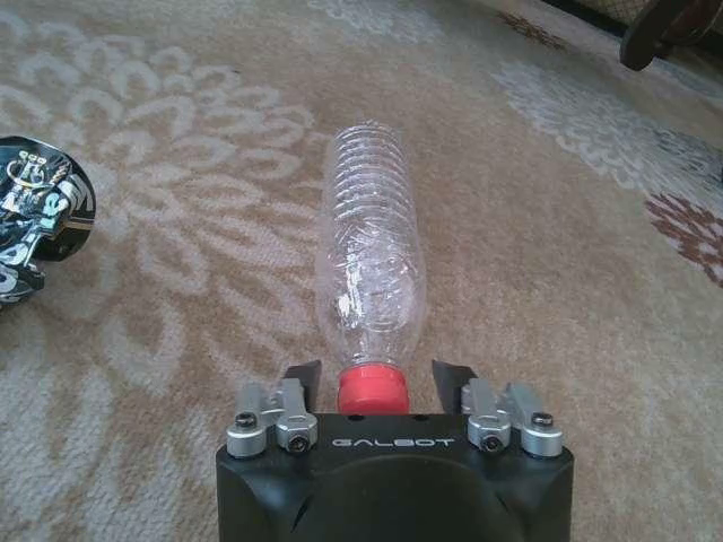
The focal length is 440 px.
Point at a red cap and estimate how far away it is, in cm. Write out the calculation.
Location: (372, 391)
Edges: (338, 388), (407, 388)
Size in pixels = 407 − 338 = 69 px
Actual size ≈ 3.0 cm
Depth = focal length × actual size ÷ size in pixels = 440 × 3.0 ÷ 69 = 19.1 cm
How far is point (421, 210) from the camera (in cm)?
37.3
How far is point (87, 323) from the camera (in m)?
0.210
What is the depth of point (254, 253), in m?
0.277
